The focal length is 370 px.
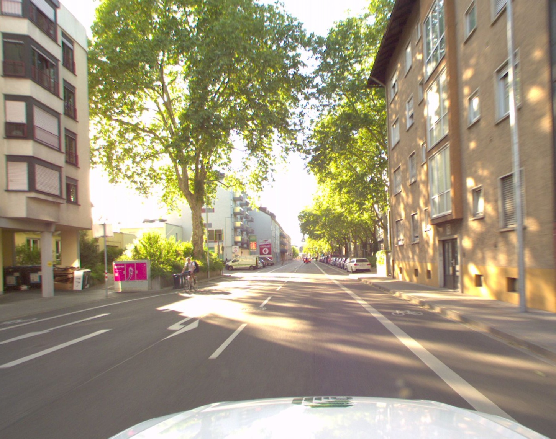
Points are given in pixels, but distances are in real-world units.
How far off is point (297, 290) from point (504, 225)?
8944 mm

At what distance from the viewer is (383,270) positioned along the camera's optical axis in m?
25.4

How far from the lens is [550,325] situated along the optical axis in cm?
600

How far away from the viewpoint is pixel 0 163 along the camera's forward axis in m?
17.6

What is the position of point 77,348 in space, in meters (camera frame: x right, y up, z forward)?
(-3.53, -2.30, 6.89)

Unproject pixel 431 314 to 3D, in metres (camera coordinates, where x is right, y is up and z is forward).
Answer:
(3.82, -2.31, 8.63)

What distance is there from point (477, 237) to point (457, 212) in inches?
53.0

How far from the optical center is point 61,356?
6.40 meters

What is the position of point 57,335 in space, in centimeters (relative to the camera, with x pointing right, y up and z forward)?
(-470, -253, 842)

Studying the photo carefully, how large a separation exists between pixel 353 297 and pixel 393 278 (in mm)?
9211

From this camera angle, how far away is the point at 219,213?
237 ft

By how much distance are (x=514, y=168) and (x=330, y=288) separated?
10.6m

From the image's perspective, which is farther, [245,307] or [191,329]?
[245,307]

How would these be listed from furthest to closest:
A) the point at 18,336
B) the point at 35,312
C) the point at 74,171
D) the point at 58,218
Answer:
1. the point at 74,171
2. the point at 58,218
3. the point at 35,312
4. the point at 18,336

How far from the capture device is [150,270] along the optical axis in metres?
23.6

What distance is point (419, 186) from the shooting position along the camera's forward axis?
16880mm

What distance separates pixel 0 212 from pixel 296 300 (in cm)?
1351

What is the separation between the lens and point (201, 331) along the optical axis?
7.72 metres

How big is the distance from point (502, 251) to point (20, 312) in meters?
16.0

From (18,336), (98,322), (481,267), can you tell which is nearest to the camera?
(18,336)

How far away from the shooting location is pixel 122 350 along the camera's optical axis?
6460 millimetres

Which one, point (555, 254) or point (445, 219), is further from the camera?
point (445, 219)

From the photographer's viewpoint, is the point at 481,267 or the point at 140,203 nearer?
the point at 481,267
